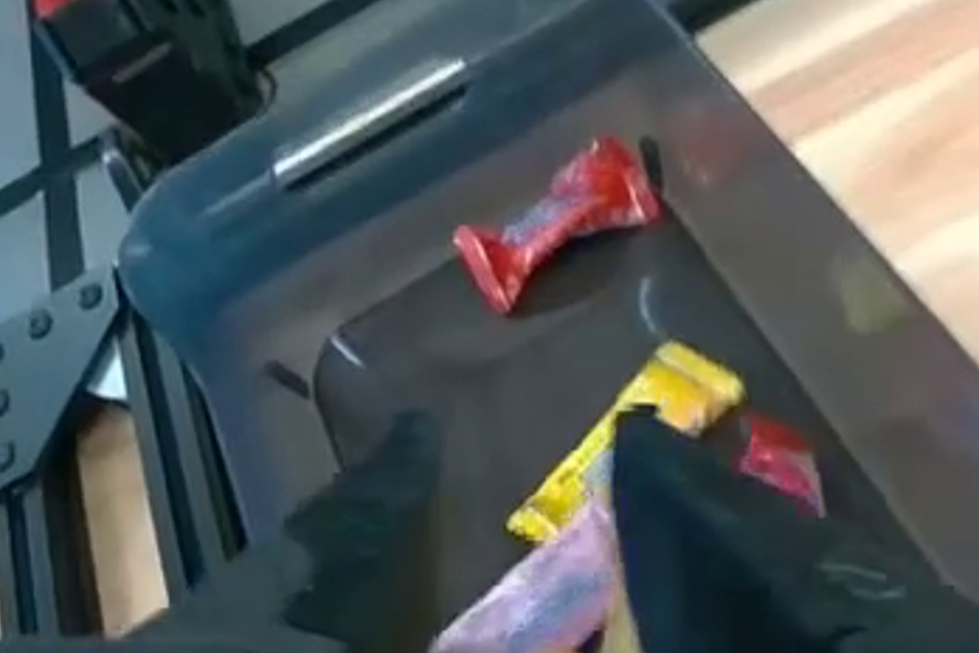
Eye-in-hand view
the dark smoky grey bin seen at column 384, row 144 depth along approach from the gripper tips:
14.6 cm
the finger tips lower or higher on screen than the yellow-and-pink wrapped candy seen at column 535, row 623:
higher
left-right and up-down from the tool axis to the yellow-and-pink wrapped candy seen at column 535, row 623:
1.1 cm to the right and 9.0 cm down
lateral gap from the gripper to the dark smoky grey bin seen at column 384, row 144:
2.7 cm to the left
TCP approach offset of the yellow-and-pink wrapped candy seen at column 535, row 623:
7.6 cm
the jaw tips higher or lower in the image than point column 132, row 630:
higher
